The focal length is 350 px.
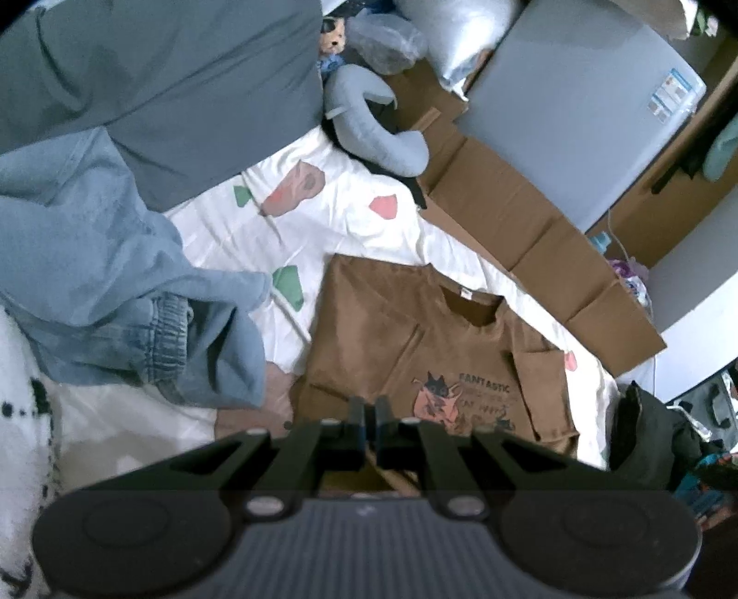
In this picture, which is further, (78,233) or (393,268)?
(393,268)

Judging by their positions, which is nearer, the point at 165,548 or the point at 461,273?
the point at 165,548

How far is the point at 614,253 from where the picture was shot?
2.360ft

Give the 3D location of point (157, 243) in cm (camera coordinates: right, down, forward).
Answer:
(-25.2, -10.1, 35.1)

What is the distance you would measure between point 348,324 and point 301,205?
24.5 cm

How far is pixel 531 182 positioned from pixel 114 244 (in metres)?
0.832

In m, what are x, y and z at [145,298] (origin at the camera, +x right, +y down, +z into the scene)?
(-0.232, -0.030, 0.306)

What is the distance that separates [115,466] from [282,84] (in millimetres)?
617

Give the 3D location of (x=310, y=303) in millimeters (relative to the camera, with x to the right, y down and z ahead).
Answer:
(-81, -33, 497)

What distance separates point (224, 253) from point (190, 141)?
189mm

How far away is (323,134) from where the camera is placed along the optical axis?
63.1 centimetres

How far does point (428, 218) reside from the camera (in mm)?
800

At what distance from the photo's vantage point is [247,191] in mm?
554

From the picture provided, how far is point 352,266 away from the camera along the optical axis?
0.553 meters

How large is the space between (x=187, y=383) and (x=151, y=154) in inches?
12.81

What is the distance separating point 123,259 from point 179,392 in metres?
0.169

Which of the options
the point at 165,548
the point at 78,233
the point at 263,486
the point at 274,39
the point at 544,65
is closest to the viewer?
the point at 165,548

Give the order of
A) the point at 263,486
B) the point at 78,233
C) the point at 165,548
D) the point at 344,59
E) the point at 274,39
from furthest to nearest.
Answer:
1. the point at 344,59
2. the point at 274,39
3. the point at 78,233
4. the point at 263,486
5. the point at 165,548

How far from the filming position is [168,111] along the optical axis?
1.124ft

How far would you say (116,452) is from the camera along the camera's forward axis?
28.2cm

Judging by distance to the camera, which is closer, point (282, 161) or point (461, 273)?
point (282, 161)

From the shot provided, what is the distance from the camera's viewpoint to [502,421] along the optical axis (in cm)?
52.5

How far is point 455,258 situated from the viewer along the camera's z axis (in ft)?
2.320
